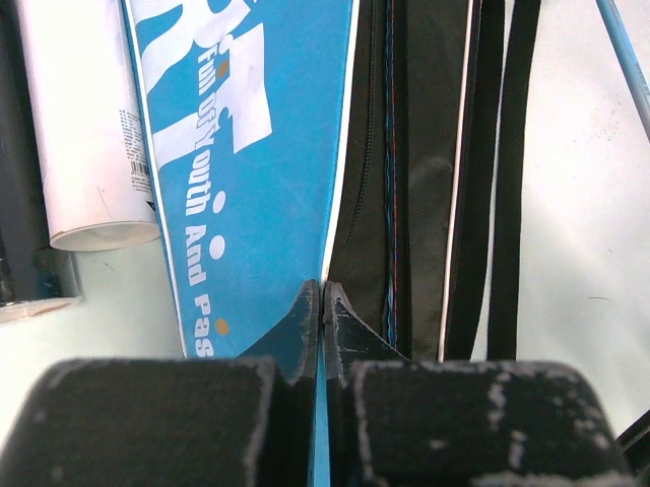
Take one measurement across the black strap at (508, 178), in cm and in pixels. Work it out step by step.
Actual span ≈ 1.8 cm
Endpoints: (497, 178), (521, 180)
Span in pixels = √((521 - 497)² + (180 - 178)²) = 24 px
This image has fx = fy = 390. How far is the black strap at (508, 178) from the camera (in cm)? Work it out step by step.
Depth = focal length · actual span / span in pixels = 390 · 1.8 / 24 = 29.2 cm
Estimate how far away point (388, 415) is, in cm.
3.0
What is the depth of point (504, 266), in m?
0.283
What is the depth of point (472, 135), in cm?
29.2
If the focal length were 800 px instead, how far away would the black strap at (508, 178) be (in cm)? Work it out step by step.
Depth = focal length · actual span / span in pixels = 800 · 1.8 / 24 = 60.0 cm
